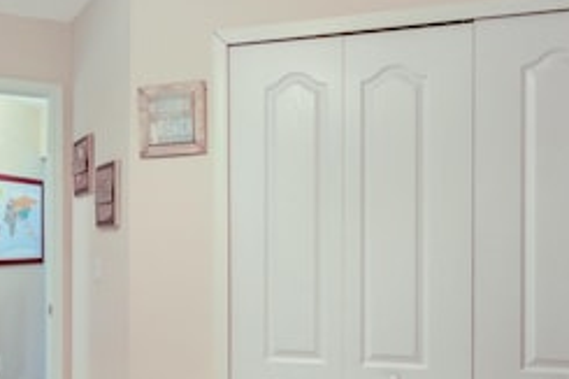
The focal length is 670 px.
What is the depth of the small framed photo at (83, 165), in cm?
319.7
